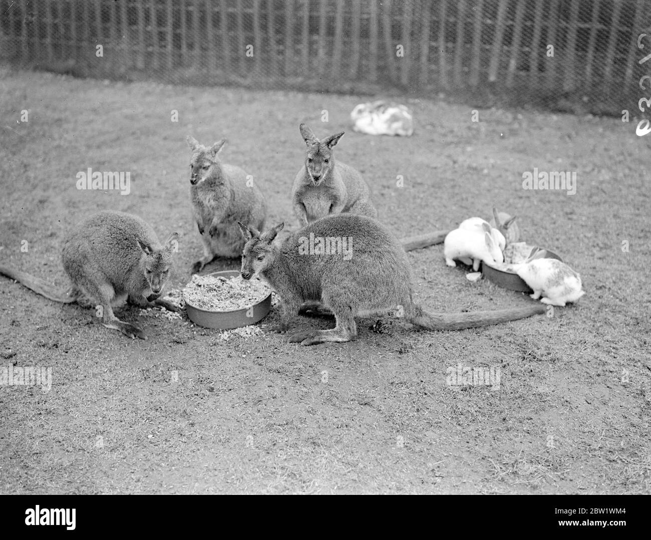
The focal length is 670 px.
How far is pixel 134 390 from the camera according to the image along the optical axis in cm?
450

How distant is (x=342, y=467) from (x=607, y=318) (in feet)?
9.14

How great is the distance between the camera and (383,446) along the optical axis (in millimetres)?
4020

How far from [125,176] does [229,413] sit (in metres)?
4.45

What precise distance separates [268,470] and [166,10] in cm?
900

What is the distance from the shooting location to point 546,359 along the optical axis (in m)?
4.88

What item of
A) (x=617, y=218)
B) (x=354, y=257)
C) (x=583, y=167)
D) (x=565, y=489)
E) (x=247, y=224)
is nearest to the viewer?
(x=565, y=489)

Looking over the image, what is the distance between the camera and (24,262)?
6.06m

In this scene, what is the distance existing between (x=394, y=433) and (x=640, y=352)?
2125 mm

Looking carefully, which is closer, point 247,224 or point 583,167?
point 247,224

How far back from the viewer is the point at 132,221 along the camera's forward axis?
5.40 meters

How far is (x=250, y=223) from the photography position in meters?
6.10

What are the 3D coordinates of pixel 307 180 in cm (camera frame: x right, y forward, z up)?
(-16, 584, 78)

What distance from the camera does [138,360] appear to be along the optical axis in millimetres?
4836

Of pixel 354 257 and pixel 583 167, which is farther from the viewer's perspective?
pixel 583 167

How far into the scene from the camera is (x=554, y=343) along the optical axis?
16.6ft

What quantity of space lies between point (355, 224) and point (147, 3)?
24.6 ft

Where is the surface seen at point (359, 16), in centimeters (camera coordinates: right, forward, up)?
(53, 1057, 401)

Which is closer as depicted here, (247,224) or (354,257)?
(354,257)

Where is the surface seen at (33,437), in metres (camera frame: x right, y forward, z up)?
(-1.77, 4.06, -1.02)

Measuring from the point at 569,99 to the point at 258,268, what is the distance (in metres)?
7.21

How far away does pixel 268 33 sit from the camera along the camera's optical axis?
1075 cm

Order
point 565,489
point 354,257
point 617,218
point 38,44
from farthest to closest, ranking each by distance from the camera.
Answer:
point 38,44, point 617,218, point 354,257, point 565,489
